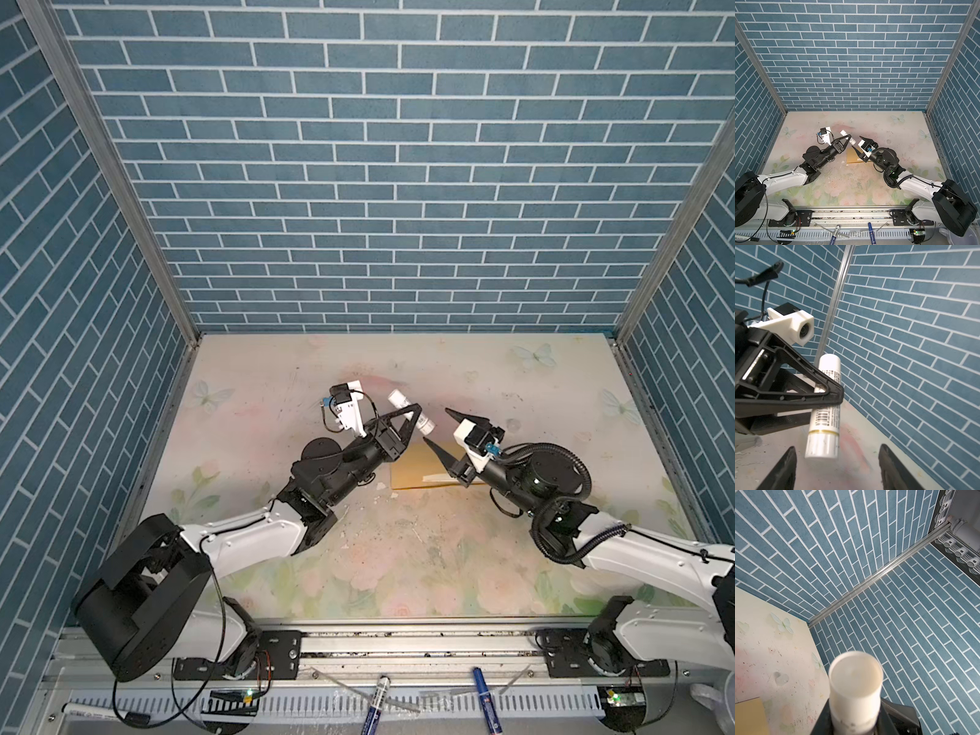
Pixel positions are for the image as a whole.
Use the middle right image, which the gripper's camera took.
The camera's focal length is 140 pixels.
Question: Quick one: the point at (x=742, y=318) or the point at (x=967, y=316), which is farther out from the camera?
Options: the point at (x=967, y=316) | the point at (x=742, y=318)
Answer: the point at (x=967, y=316)

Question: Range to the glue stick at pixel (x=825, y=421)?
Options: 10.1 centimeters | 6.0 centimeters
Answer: 10.1 centimeters

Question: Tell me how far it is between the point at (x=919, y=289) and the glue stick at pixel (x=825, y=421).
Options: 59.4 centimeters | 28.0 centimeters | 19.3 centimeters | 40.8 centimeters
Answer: 59.4 centimeters

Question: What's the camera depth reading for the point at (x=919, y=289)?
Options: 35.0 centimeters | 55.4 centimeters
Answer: 55.4 centimeters

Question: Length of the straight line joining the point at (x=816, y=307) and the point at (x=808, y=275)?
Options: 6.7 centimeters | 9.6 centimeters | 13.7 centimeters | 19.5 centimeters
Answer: 13.7 centimeters

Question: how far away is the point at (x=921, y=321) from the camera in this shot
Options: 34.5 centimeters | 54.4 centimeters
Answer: 54.4 centimeters

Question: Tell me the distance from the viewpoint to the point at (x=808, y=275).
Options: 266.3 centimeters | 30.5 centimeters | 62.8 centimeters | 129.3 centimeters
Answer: 62.8 centimeters

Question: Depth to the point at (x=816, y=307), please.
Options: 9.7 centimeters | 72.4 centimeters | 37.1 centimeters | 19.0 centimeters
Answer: 72.4 centimeters

